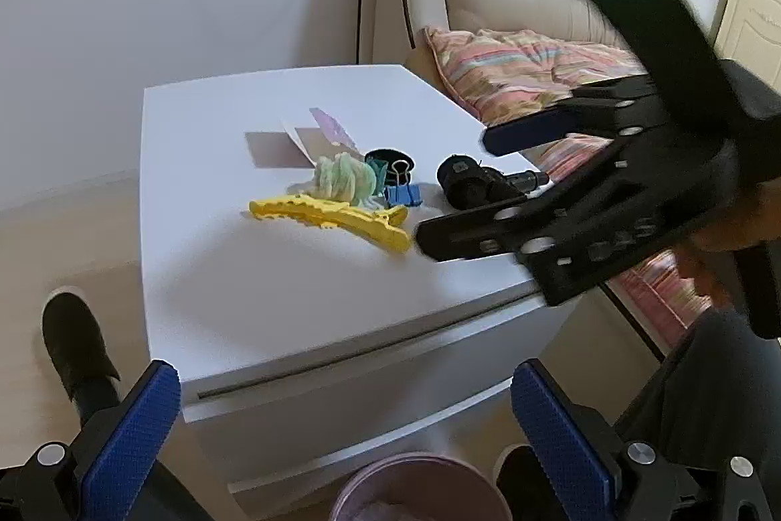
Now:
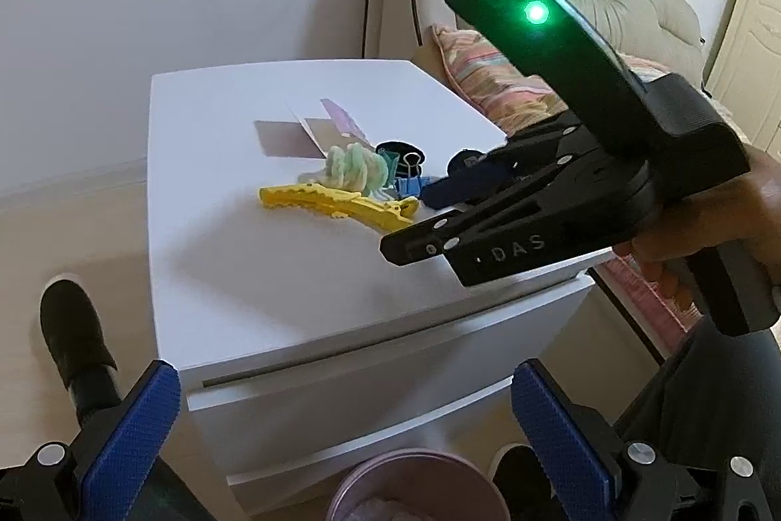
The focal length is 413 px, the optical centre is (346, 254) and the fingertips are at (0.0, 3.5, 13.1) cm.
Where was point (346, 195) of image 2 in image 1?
[334, 205]
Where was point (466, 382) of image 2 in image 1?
[464, 385]
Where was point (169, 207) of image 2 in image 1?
[162, 224]
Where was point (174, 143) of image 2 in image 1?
[166, 158]
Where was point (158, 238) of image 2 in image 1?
[152, 259]
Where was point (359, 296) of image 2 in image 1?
[347, 306]
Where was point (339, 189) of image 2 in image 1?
[328, 200]
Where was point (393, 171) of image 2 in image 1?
[382, 180]
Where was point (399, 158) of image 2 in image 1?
[387, 166]
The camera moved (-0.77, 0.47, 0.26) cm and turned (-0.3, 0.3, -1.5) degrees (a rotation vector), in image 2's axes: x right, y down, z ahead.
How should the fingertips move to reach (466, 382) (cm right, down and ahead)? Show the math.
Same point in image 1: (464, 385)
Lens distortion: small
Without the rotation = (464, 385) rotated by (0.3, -0.3, 1.5) degrees = (458, 385)
Shift in x = 458 - 466 = -8 px, too small to triangulate
Estimated depth ≈ 35.9 cm
Right of the camera ≈ 11.1 cm
Down from the camera ≈ 11.9 cm
From the fingertips = (right, down, depth) - fingertips = (11.1, 11.9, 35.9) - (0.0, 3.5, 13.1) = (11.1, 8.4, 22.8) cm
Is that point where the fingertips would close? no
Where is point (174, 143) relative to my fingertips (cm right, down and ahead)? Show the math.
Same point in image 1: (166, 158)
Lens distortion: too large to triangulate
Estimated depth ≈ 30.8 cm
Right of the camera ≈ -14.0 cm
Down from the camera ≈ -9.0 cm
From the fingertips = (right, down, depth) - fingertips = (-14.0, -9.0, 30.8) - (0.0, 3.5, 13.1) = (-14.0, -12.5, 17.7) cm
Is that point where the fingertips would close? no
